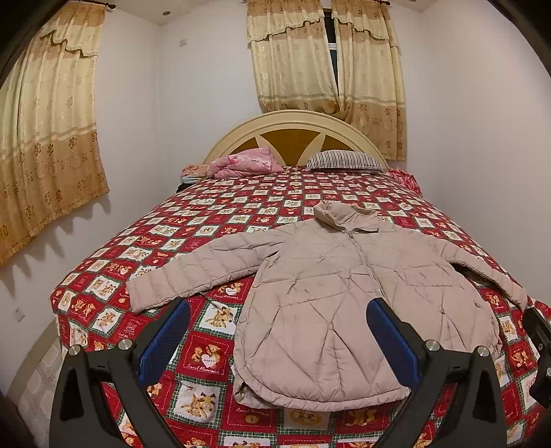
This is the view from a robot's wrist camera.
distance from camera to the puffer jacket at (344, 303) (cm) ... 35
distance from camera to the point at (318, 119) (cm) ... 168
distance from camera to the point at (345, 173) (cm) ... 154
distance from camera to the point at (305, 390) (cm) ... 22
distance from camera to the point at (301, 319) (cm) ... 34
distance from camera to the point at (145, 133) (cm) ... 165
